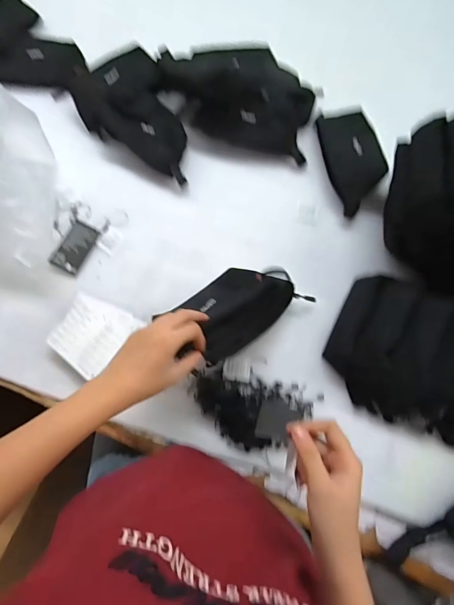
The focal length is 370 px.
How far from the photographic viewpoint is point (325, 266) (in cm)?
62.9

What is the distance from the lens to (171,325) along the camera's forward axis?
0.436 meters

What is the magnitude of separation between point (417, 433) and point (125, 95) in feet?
2.427

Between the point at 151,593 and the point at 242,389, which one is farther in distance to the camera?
the point at 242,389

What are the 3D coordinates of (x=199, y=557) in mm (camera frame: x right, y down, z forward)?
(-21, 195, 284)

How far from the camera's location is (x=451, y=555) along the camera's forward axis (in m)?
0.510

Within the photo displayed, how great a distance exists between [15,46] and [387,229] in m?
0.787

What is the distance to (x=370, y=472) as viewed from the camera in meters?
0.555

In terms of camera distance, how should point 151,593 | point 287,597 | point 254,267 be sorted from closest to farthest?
point 151,593 < point 287,597 < point 254,267

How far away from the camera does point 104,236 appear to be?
63.8 centimetres

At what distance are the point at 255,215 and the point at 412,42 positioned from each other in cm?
51.5

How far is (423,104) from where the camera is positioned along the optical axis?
2.363 ft

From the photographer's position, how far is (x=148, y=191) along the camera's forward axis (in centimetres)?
65.2

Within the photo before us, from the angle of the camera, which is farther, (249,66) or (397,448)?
(249,66)

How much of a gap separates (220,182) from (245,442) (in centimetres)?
43.9

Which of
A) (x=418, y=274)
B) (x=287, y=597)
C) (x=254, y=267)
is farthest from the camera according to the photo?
(x=254, y=267)

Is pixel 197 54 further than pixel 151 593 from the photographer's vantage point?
Yes

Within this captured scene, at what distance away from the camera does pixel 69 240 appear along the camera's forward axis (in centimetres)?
62.6

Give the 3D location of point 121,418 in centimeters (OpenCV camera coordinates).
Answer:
(-16.4, 18.1, 57.9)

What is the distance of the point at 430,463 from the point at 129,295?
529 millimetres

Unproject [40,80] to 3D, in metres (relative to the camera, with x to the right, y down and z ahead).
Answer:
(-0.354, -0.421, 0.706)

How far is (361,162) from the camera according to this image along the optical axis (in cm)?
63.7

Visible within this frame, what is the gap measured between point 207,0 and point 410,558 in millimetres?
1647
